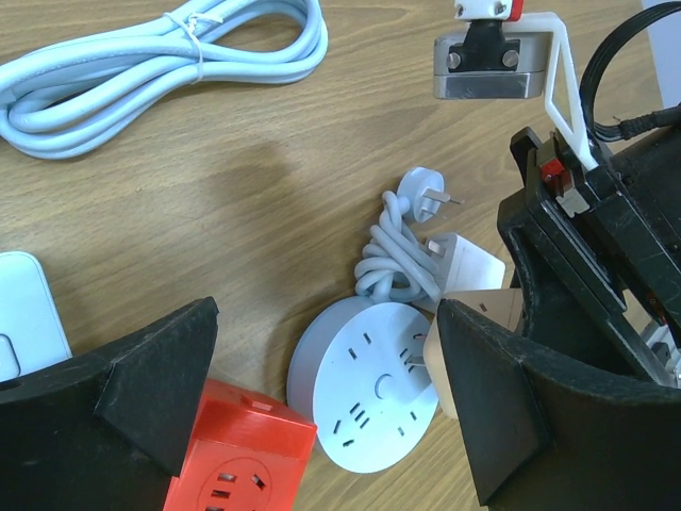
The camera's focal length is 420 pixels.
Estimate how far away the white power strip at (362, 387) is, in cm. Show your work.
Physical size ~ 9.9 cm
Opposite edges: (362, 297), (362, 472)
Apparent size = 472 - 297 = 175 px
Depth = focal length * physical size / apparent size = 420 * 9.9 / 175 = 23.8 cm
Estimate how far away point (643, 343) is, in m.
0.15
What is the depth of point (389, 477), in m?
0.28
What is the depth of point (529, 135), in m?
0.19
